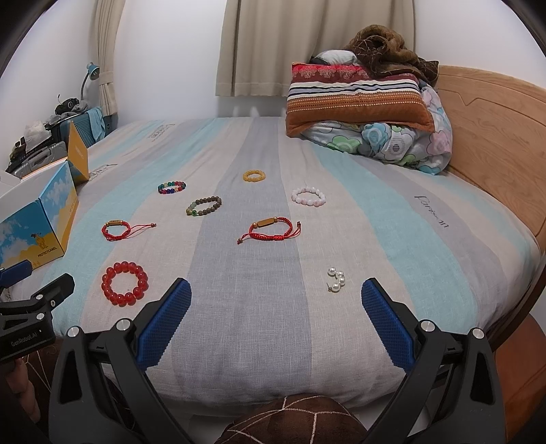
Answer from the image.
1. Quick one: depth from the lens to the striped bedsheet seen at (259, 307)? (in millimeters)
It's roughly 224 millimeters from the lens.
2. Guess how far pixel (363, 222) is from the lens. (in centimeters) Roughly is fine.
37 centimeters, roughly.
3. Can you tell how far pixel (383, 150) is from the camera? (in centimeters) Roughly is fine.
Approximately 73 centimeters.
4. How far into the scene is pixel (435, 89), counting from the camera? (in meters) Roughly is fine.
The depth is 0.74 meters.
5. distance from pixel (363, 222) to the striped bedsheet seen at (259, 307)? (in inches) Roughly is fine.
About 10 inches apart.
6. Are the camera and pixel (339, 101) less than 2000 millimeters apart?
Yes
